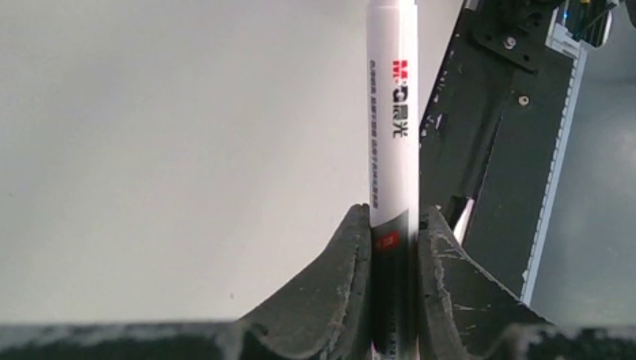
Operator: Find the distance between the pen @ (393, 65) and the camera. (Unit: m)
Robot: 0.109
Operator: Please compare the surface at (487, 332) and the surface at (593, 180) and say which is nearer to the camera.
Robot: surface at (487, 332)
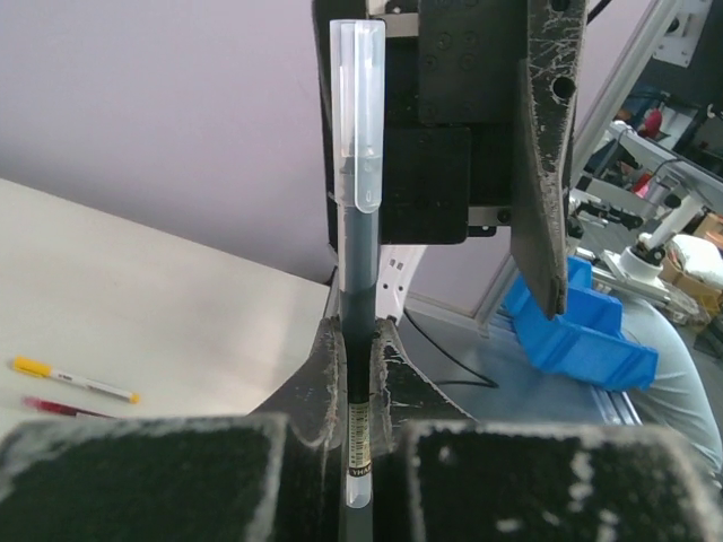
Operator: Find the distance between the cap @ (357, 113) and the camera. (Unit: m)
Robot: 0.108
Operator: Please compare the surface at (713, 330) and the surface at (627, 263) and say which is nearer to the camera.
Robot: surface at (627, 263)
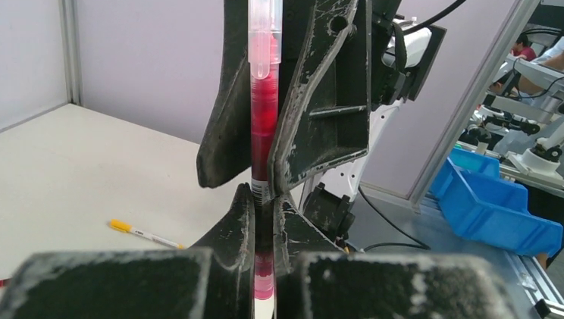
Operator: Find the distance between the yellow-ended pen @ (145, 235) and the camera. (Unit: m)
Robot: 0.574
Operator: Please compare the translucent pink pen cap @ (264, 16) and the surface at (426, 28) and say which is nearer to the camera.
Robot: translucent pink pen cap @ (264, 16)
